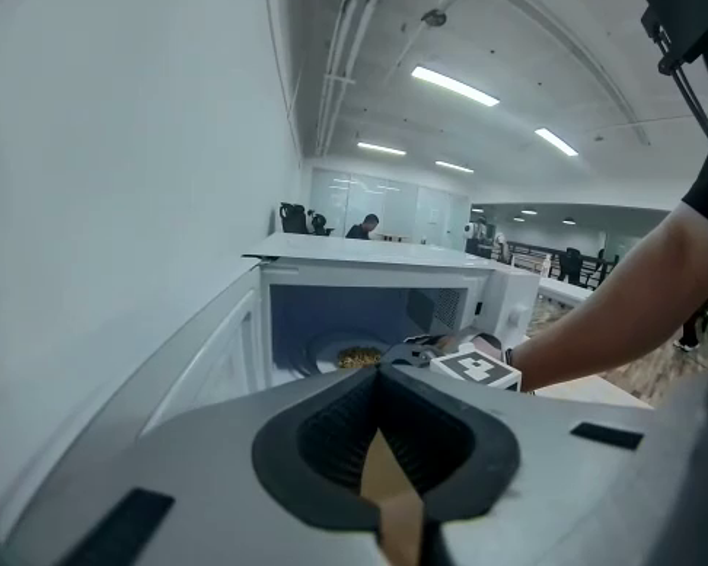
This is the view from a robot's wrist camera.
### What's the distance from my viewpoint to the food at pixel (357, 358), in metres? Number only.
0.41

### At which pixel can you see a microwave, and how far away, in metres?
(382, 277), 0.28 m

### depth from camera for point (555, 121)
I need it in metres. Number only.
2.46

